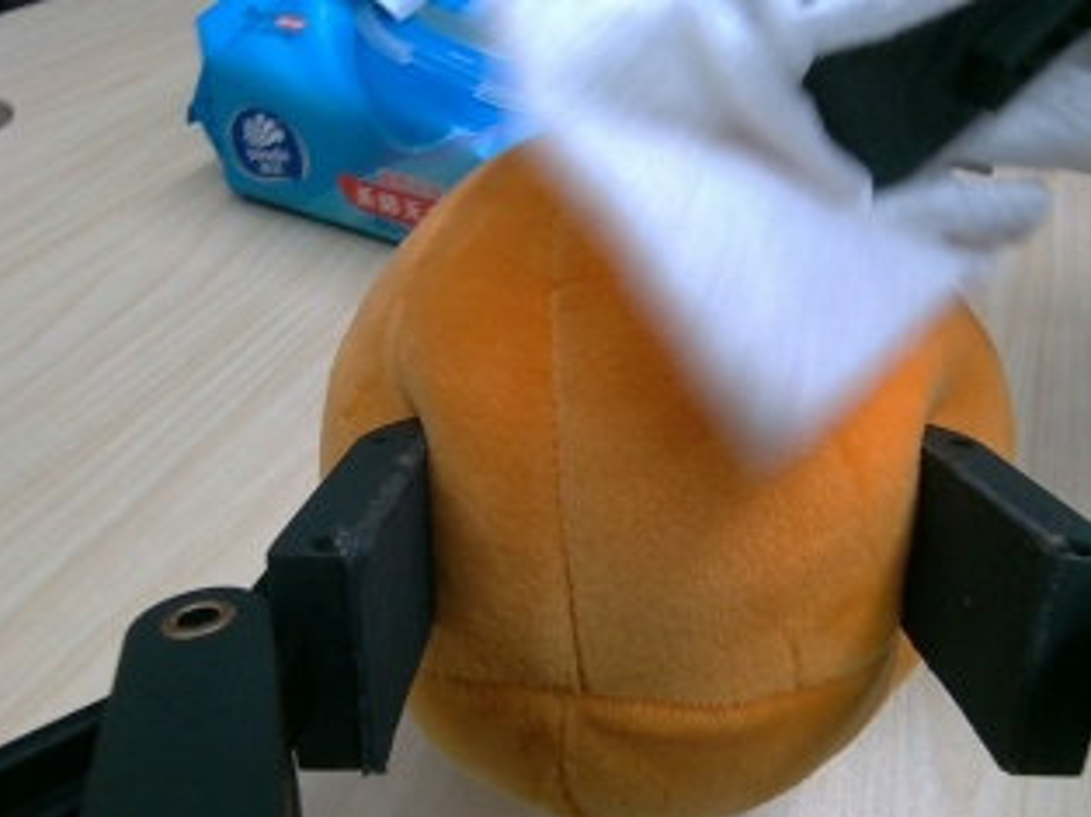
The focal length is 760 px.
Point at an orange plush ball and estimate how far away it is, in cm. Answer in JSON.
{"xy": [668, 651], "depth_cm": 8.0}
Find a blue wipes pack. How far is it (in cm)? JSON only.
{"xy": [352, 109], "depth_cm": 25.6}
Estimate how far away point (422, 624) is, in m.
0.08
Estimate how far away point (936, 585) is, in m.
0.09
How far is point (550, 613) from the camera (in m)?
0.08
